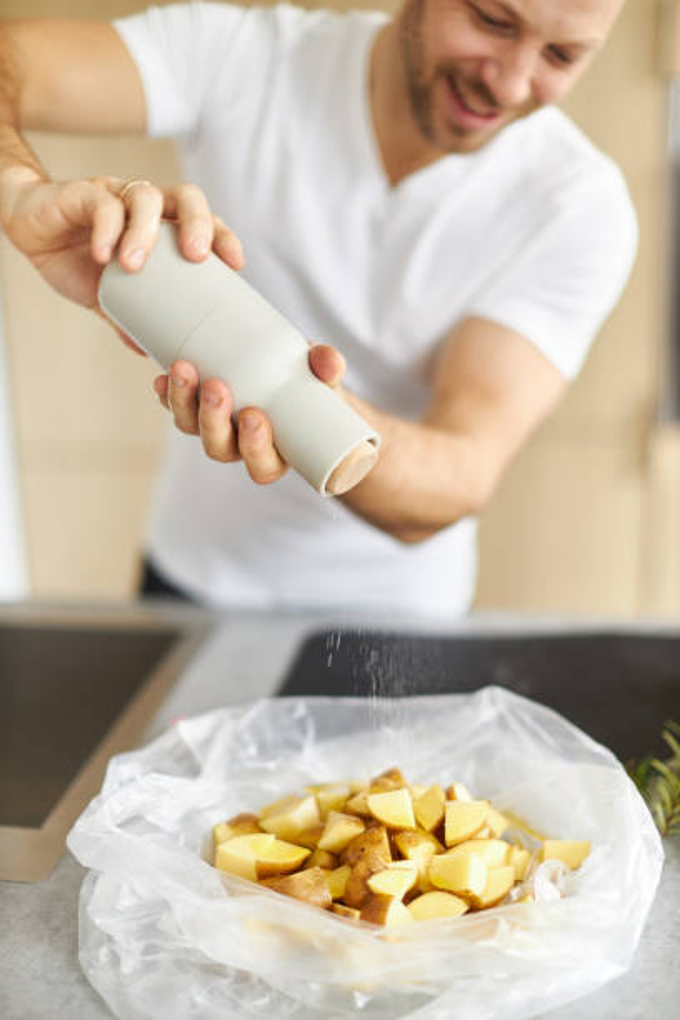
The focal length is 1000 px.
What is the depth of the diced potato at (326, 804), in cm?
63.5
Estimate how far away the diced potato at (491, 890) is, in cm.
54.7
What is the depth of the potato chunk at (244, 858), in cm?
56.3
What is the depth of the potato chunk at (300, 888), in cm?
53.3
